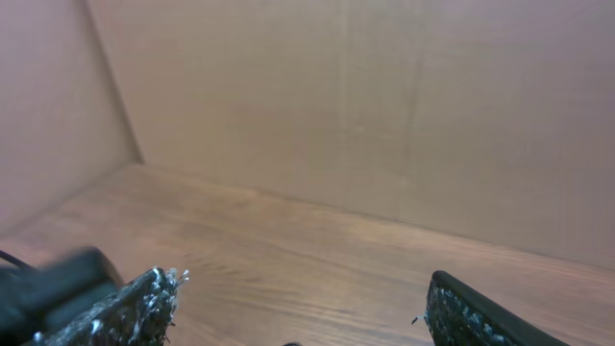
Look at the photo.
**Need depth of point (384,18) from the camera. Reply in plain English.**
Approximately 0.520 m.

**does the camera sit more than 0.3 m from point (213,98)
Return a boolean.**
True

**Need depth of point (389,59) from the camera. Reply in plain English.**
The camera is 0.548 m from point (389,59).

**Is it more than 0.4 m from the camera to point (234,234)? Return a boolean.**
True

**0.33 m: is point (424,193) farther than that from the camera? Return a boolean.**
True

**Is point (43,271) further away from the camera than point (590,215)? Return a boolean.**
False

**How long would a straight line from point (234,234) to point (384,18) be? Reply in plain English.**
Best guess: 0.538 m.

